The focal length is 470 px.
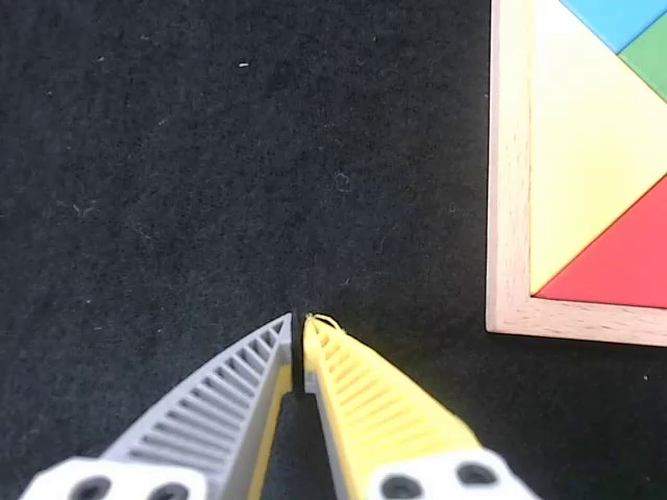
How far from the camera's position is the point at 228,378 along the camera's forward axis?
0.102 meters

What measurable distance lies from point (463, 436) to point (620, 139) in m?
0.106

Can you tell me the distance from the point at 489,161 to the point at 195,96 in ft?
0.308

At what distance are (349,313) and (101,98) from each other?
0.346ft

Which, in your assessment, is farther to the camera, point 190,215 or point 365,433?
point 190,215

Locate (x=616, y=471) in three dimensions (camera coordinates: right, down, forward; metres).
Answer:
(0.082, 0.063, 0.132)

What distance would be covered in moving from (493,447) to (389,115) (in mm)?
102

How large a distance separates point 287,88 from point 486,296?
0.088 m

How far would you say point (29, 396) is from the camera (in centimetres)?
14.6

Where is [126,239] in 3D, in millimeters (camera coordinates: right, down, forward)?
(-61, -2, 148)

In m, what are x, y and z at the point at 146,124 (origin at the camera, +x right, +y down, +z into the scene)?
(-0.056, -0.039, 0.152)

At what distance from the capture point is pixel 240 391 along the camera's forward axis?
100 millimetres

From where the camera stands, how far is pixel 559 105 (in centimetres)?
14.1

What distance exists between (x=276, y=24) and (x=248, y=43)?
0.011 m

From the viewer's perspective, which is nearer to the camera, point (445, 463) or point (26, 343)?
point (445, 463)

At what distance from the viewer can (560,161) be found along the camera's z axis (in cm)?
13.9

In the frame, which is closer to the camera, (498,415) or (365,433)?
(365,433)

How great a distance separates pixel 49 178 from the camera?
15.2 cm

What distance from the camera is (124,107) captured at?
6.04 inches

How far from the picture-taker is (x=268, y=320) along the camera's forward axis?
142 mm

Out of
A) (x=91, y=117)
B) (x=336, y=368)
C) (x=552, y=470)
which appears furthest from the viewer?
(x=91, y=117)

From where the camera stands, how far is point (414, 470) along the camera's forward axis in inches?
2.85

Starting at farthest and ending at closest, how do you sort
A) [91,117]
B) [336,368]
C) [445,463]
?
[91,117] → [336,368] → [445,463]
